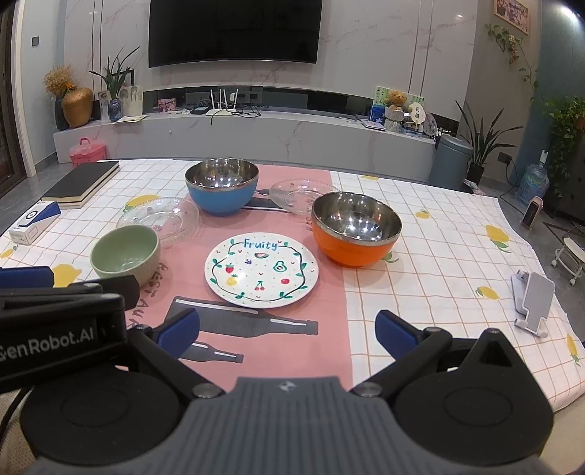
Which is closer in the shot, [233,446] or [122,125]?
[233,446]

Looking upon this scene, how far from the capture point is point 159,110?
5.759 ft

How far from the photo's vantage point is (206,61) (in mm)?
1539

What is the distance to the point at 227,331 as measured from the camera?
28.1cm

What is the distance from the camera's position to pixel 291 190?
21.26 inches

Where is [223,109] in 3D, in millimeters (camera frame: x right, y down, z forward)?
(-440, -920, 1657)

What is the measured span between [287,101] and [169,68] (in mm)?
925

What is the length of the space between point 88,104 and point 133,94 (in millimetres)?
457

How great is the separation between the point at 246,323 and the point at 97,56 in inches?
98.13

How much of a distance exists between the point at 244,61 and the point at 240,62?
0.031 metres

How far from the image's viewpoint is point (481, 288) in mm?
356

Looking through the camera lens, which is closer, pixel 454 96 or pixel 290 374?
pixel 290 374

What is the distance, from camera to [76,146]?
157.9cm

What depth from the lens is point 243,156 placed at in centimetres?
172.9

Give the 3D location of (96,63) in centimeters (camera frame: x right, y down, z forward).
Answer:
(-158.1, -149.9, 144.5)

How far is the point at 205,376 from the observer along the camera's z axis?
0.773 ft

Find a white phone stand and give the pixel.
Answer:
[532, 301]

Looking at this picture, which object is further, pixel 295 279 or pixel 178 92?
pixel 178 92
